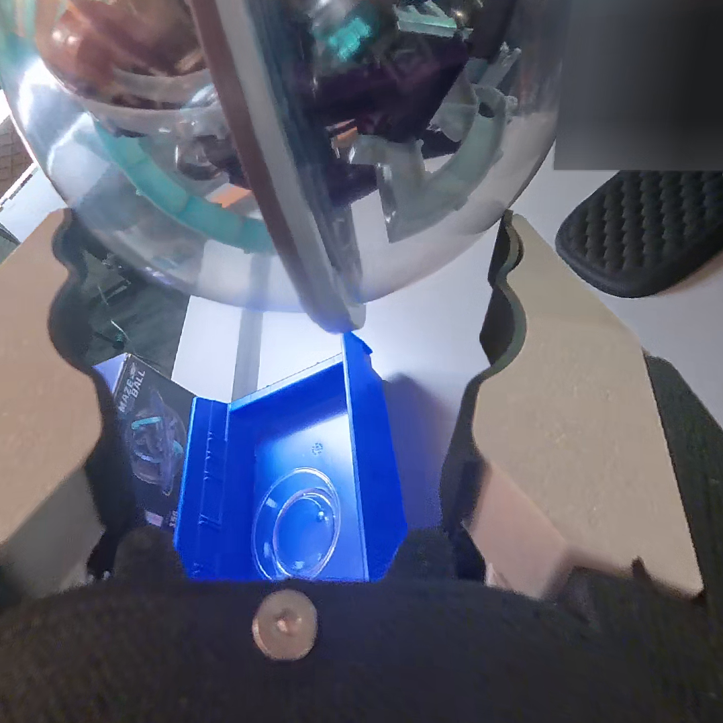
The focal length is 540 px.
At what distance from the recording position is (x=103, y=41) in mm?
82

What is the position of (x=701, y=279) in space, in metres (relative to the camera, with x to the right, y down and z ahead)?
(0.287, -0.080, 0.505)

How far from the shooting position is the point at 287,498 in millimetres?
632

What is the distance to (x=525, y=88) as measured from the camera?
0.104 metres

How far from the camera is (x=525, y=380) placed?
0.088 metres

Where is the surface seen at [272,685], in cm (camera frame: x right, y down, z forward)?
(-0.8, 2.7, 5.2)

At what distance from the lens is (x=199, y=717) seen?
0.164 ft

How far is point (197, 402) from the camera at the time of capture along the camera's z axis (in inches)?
25.20

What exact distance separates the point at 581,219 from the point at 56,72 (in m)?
0.568

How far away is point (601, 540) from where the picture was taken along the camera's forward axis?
0.232ft

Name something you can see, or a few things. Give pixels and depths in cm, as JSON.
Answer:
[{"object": "blue bin", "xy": [294, 469], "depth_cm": 64.8}, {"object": "table", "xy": [448, 350], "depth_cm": 61.0}, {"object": "maze ball", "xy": [273, 2], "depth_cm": 7.6}]

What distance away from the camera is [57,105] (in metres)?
0.090
